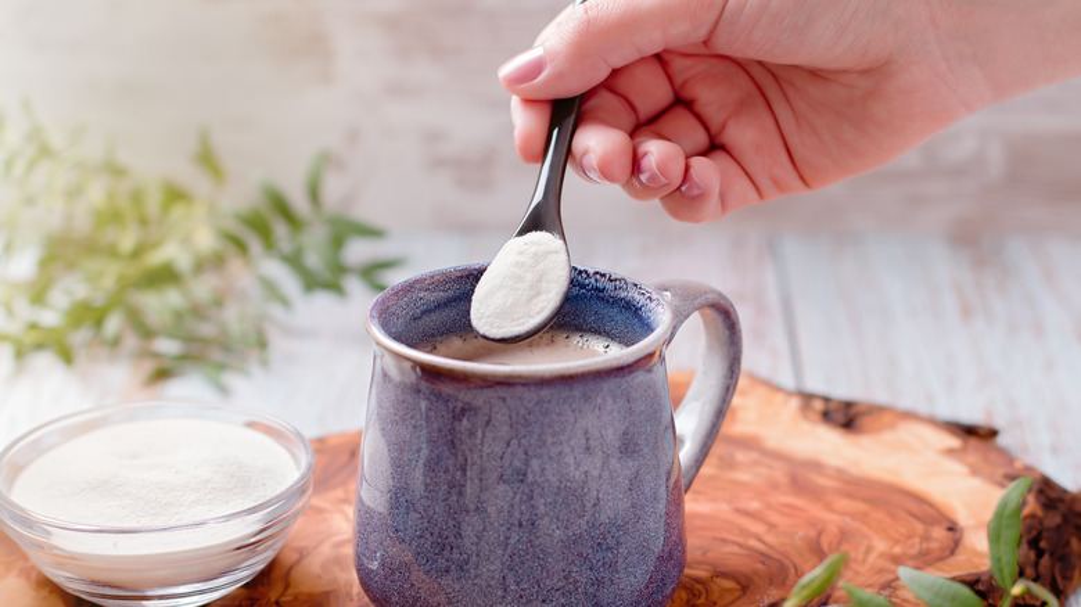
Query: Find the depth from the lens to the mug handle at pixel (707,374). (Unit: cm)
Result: 48.4
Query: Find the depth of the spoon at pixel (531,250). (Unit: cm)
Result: 46.4
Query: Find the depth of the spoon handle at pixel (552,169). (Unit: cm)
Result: 49.5
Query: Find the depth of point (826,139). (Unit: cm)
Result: 60.1
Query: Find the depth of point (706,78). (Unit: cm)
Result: 59.7
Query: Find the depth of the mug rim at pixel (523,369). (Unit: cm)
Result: 39.9
